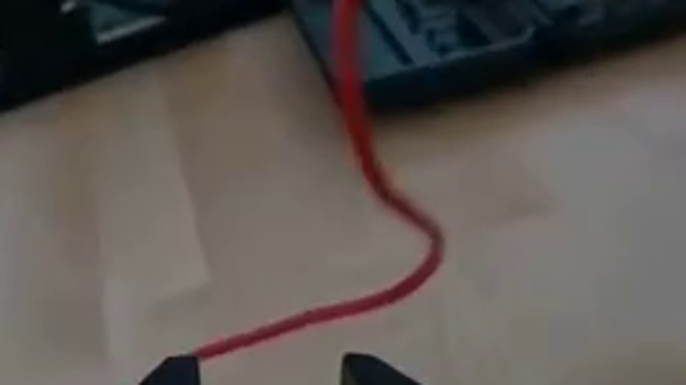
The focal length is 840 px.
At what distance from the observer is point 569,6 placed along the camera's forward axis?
382mm

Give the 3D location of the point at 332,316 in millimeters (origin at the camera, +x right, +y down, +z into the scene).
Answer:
(-5, 43, 288)

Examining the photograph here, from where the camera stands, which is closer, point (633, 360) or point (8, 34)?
point (633, 360)

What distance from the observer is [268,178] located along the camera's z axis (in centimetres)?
36.4

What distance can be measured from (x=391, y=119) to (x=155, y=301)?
0.137m

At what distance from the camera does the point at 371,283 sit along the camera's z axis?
0.977 feet

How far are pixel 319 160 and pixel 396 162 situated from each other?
35mm

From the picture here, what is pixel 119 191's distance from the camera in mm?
382

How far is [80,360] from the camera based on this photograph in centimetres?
29.2

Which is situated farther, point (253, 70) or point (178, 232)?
point (253, 70)

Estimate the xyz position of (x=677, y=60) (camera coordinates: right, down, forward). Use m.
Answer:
(0.133, -0.053, 0.374)

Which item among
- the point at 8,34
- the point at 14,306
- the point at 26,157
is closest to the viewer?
the point at 14,306

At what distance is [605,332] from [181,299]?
0.479 feet

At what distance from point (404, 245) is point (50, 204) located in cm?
18.0

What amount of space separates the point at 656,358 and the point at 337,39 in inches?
8.55

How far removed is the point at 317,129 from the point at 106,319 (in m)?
0.136

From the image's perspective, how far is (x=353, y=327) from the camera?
28.1 centimetres

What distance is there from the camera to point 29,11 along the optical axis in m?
0.465

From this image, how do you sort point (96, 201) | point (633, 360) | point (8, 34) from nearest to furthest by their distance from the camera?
point (633, 360) → point (96, 201) → point (8, 34)

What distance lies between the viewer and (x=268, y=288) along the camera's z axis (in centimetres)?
30.5

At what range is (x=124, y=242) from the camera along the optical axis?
348 millimetres

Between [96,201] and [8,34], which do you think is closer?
[96,201]

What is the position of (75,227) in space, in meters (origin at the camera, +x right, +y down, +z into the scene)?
(-0.122, 0.016, 0.365)
